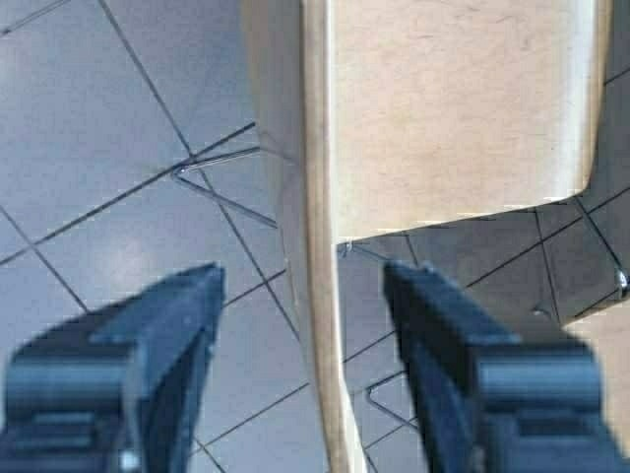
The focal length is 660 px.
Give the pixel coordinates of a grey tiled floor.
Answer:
(89, 148)

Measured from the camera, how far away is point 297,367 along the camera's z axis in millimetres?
1254

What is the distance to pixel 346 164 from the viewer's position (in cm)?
71.2

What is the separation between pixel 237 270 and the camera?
1.203m

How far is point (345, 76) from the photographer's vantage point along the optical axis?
661 mm

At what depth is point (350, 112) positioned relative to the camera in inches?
27.12

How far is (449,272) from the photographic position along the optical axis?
1295 millimetres
